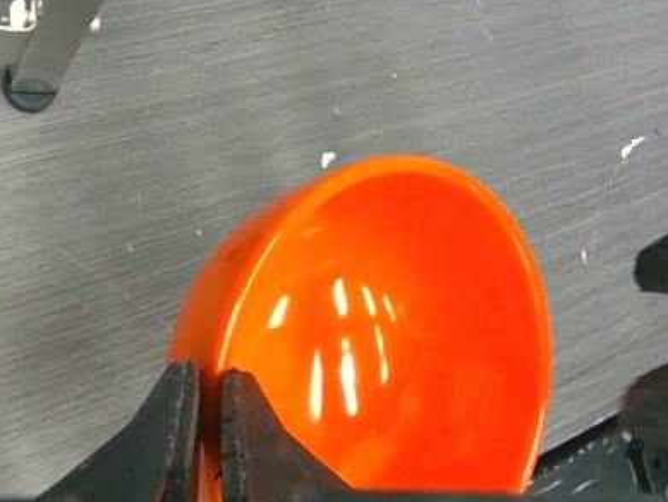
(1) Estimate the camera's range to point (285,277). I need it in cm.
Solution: 19.9
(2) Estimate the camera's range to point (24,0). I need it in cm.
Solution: 24.8
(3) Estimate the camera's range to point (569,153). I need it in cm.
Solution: 48.3
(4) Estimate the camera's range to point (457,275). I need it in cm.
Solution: 21.1
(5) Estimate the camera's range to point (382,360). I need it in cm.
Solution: 21.6
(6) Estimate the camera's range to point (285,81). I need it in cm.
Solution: 38.1
